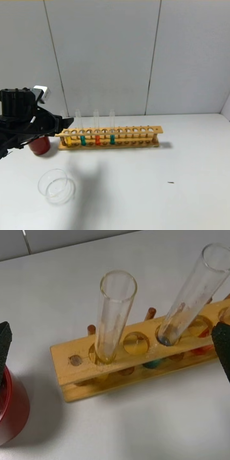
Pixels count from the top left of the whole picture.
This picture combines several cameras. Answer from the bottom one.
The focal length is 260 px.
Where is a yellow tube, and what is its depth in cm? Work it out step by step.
Pixel: (115, 312)
Endpoints: (98, 315), (128, 318)
Size in the image = √((128 − 98)² + (318 − 315)²) = 30 px
Real size ≈ 1.8 cm
Depth = focal length × real size / size in the image = 260 × 1.8 / 30 = 15.6 cm
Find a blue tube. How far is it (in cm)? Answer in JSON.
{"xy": [191, 296], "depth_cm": 15.2}
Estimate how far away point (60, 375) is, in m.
0.21
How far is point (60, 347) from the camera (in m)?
0.22
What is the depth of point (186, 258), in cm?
36.5
